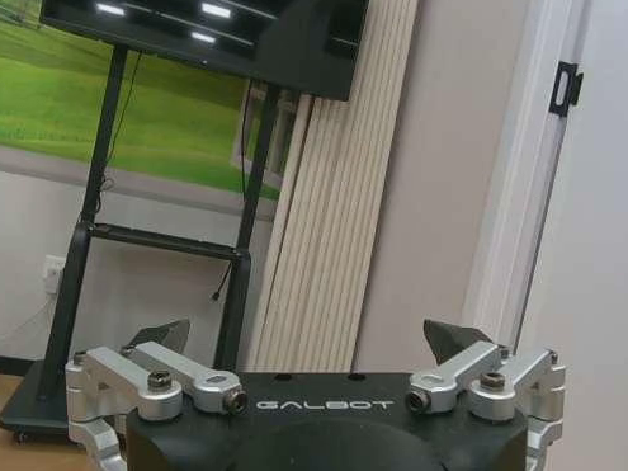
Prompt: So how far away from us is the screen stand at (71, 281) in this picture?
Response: around 142.4 centimeters

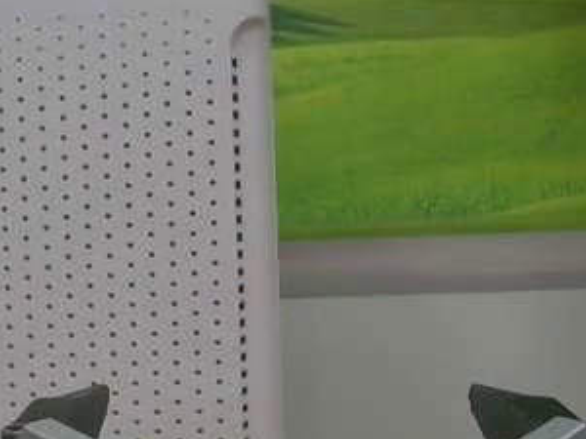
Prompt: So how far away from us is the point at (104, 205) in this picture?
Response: around 60.9 centimeters

